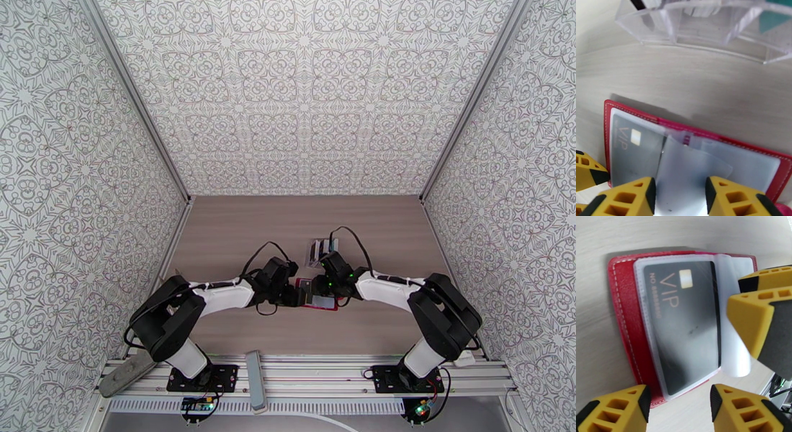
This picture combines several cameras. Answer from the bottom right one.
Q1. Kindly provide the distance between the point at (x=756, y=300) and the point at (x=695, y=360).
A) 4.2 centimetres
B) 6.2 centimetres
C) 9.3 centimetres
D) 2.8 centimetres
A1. B

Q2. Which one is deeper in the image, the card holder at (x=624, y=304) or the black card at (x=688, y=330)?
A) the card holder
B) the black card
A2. B

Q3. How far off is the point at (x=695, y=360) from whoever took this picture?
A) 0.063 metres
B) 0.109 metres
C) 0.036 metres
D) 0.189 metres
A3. B

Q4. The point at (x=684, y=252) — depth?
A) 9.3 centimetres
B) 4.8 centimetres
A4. A

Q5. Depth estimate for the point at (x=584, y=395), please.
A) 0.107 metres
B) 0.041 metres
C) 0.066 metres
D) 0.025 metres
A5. C

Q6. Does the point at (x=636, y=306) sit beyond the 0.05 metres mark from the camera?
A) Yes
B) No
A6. A

